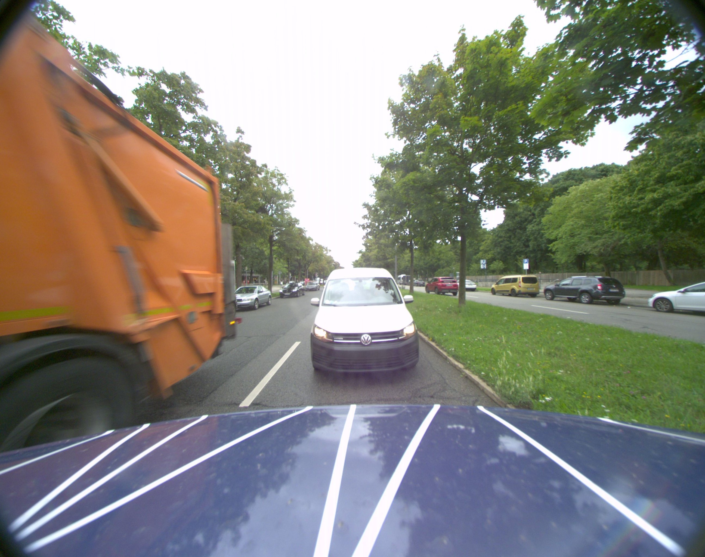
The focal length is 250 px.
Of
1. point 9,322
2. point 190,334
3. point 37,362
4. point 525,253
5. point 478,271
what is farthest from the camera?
point 478,271

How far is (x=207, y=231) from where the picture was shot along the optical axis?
143 inches

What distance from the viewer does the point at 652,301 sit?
11.3 metres

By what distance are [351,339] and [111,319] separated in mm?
2559

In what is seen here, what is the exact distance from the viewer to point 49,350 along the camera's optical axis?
1645 millimetres

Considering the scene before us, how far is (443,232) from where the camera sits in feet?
32.8

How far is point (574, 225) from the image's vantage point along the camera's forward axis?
94.4 feet

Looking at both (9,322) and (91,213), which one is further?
(91,213)

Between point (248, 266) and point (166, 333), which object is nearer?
point (166, 333)

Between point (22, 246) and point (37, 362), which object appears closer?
point (22, 246)

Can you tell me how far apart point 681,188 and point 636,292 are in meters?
9.94

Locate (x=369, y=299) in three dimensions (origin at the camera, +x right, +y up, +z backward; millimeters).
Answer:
(355, -398, -5578)

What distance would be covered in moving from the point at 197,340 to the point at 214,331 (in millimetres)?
501

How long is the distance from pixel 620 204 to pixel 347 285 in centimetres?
2114

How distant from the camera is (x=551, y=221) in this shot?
34484 millimetres

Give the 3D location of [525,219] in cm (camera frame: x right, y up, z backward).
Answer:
(3583, 1293, -5171)

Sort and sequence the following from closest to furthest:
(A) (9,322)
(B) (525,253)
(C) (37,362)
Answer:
(A) (9,322) < (C) (37,362) < (B) (525,253)

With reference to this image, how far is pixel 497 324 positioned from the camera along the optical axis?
7.36 metres

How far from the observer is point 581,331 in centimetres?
645

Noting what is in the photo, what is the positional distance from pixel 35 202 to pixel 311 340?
3.04 meters

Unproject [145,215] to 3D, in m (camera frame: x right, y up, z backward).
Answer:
(-2.16, 0.68, -2.56)

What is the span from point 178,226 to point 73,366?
1842 mm

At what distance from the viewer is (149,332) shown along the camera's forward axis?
8.20ft
